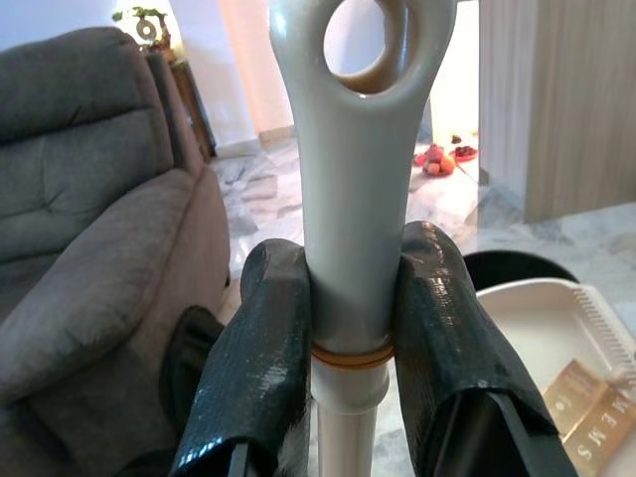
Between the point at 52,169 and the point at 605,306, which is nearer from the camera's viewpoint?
the point at 605,306

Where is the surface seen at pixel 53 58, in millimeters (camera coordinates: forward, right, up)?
(946, -633, 419)

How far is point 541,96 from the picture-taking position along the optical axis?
1.27 metres

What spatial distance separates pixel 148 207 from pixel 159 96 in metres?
0.38

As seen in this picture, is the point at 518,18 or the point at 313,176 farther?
the point at 518,18

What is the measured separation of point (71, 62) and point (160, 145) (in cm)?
26.6

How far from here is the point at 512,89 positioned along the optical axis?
1.40 meters

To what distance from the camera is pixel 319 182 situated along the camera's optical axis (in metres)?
0.07

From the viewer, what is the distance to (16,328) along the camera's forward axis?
0.67m

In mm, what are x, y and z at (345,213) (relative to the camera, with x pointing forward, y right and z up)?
(75, 4, 4)

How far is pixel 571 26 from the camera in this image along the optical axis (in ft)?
3.86

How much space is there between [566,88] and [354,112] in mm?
1484

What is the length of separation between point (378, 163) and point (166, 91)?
1.24 m

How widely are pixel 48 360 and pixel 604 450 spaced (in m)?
0.79

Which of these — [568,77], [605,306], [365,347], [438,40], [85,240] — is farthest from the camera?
[568,77]

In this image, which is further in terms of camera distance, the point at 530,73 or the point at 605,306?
the point at 530,73

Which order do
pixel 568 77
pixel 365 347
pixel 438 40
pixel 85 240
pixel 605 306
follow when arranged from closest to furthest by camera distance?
pixel 438 40, pixel 365 347, pixel 605 306, pixel 85 240, pixel 568 77

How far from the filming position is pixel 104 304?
66.7cm

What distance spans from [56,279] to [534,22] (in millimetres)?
1426

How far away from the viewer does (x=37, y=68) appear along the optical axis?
94.3 centimetres

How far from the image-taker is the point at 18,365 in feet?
2.06

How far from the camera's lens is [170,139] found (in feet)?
3.75

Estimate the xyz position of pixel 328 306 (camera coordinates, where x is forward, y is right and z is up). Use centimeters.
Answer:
(8.1, 0.1, -1.4)
